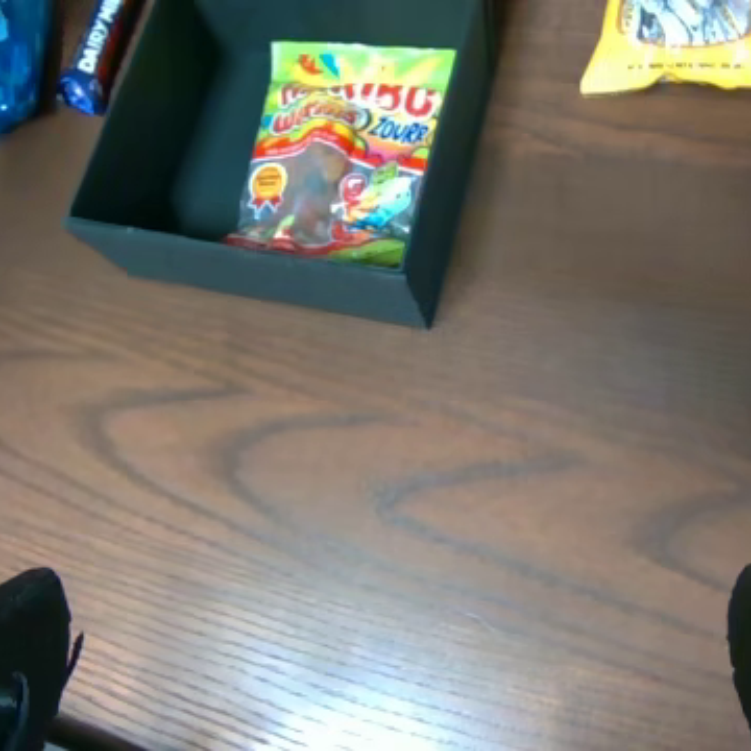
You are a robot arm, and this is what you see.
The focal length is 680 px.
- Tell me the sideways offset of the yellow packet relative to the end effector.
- Should be 0.162 m to the right.
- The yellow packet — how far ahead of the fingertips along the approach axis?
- 0.359 m from the fingertips.
